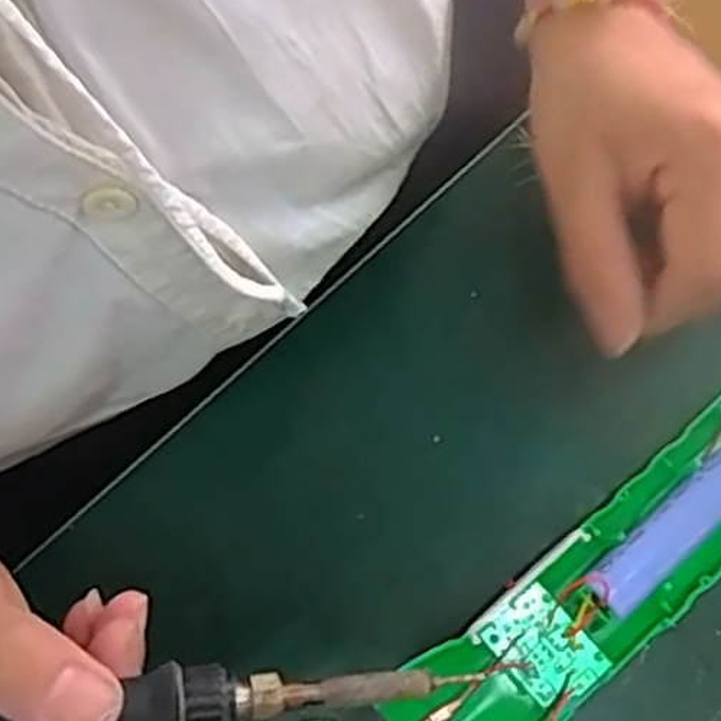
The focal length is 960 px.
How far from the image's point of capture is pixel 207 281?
0.276m

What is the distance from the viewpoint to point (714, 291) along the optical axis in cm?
27.9

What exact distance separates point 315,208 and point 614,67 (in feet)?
0.334

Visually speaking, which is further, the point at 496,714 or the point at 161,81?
the point at 496,714

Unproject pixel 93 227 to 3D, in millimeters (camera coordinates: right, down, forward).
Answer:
(-67, -33, 247)

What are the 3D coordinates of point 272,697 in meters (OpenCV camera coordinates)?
(-0.022, 0.087, 0.249)

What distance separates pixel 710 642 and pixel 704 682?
1.3 cm

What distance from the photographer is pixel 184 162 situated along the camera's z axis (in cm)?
24.7

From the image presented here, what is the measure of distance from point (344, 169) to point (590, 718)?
19.3 centimetres

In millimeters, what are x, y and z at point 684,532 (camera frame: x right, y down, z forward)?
(103, 55, 297)

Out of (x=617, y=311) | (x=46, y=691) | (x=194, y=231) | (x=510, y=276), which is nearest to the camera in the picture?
(x=46, y=691)

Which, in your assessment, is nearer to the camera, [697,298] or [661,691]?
[697,298]

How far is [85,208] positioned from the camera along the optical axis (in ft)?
0.790

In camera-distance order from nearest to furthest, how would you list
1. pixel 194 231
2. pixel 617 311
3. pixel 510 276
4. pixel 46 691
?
pixel 46 691, pixel 194 231, pixel 617 311, pixel 510 276

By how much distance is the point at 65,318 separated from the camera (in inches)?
10.39

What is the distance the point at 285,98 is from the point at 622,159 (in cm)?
10.2

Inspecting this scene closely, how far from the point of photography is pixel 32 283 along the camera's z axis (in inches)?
9.87

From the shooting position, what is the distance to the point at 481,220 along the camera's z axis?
366mm

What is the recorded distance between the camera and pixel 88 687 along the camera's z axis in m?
0.231

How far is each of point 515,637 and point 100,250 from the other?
0.168 meters

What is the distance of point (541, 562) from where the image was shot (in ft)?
0.989

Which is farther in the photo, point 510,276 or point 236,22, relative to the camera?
point 510,276

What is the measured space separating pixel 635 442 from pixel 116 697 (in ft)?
0.631
